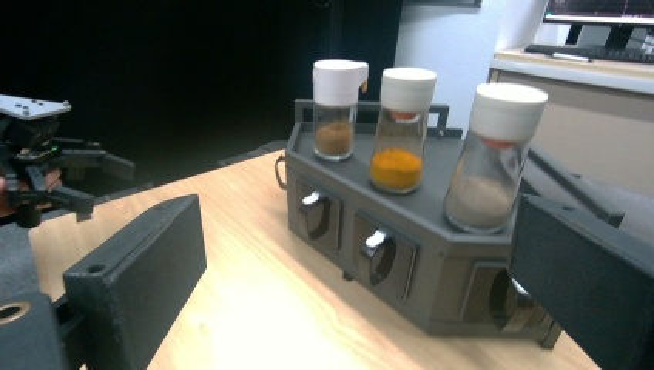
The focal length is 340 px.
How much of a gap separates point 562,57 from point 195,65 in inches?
60.64

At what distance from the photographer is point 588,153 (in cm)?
138.5

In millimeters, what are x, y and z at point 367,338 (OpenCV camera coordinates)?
(48, 178, 388)

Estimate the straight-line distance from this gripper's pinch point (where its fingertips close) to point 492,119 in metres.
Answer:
0.213

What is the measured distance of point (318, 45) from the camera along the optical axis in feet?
5.674

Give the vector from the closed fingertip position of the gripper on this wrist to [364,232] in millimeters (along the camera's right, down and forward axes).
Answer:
(37, 50, 293)

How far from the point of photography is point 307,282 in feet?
1.518

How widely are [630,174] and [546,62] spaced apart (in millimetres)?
548

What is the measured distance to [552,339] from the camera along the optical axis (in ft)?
1.222

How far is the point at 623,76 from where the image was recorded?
120.1 cm

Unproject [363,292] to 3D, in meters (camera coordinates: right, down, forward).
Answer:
(0.049, 0.144, 0.450)

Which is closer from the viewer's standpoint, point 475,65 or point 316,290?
point 316,290

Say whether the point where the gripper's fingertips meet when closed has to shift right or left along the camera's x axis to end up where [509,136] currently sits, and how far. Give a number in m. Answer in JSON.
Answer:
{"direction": "right", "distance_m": 0.142}

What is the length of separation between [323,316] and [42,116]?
467 millimetres

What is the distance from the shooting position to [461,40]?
165.8 cm

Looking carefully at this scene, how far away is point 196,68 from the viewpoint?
142.5 centimetres

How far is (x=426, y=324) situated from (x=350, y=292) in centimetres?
10.6

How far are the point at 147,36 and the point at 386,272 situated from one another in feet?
4.321

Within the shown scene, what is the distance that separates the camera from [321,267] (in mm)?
490

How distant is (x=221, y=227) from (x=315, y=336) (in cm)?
26.5

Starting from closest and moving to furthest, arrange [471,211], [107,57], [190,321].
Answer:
[471,211]
[190,321]
[107,57]

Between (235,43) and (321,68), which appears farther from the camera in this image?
(235,43)

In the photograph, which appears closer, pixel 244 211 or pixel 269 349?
pixel 269 349

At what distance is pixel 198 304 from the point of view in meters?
0.421

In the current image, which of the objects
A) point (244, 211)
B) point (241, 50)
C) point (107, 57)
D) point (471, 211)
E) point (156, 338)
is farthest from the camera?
point (241, 50)

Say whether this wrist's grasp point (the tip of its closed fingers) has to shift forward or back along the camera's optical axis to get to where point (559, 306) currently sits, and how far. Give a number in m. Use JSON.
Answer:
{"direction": "back", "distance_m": 0.031}

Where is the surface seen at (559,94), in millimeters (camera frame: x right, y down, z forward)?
(977, -379, 1399)
